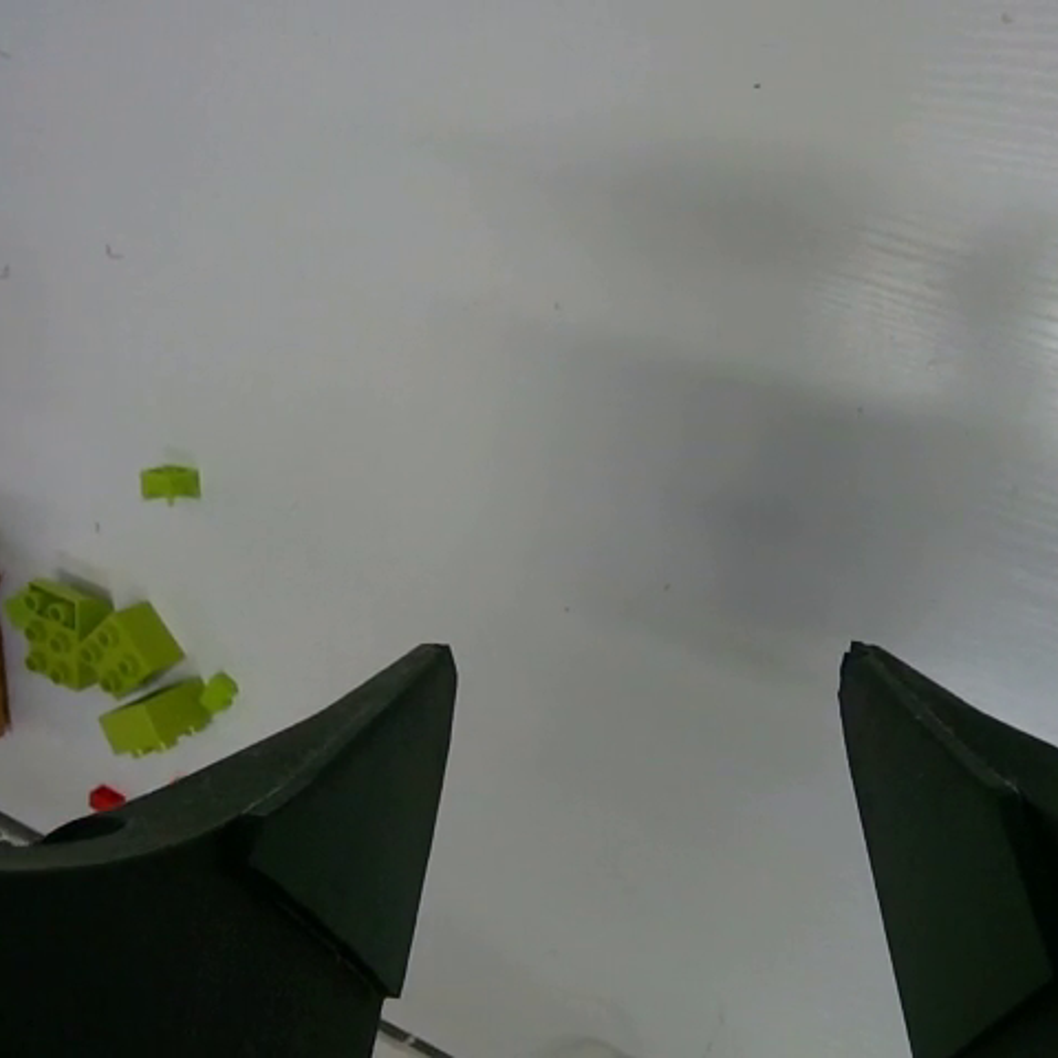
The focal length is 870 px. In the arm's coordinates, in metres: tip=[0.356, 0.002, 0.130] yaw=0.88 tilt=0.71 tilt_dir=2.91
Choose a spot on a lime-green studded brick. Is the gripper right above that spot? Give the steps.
Lime-green studded brick: at (148, 726)
Going straight down, the gripper lands at: (807, 510)
Error right in the image ≈ -0.277 m
Error up in the image ≈ -0.108 m
Image right, in the arm's axes = (cos(yaw), sin(yaw)) = (cos(0.88), sin(0.88)) = (0.637, 0.771)
Image up, in the arm's axes = (-sin(yaw), cos(yaw)) = (-0.771, 0.637)
Move = error right × image right + error up × image up = -0.277 × (0.637, 0.771) + (-0.108) × (-0.771, 0.637) = (-0.093, -0.282) m
New position = tip + move = (0.356, 0.002) + (-0.093, -0.282) = (0.263, -0.280) m
Length of the move = √((-0.093)² + (-0.282)²) = 0.297 m
Lined up (within 0.02 m)? 0.297 ≥ 0.02, so no
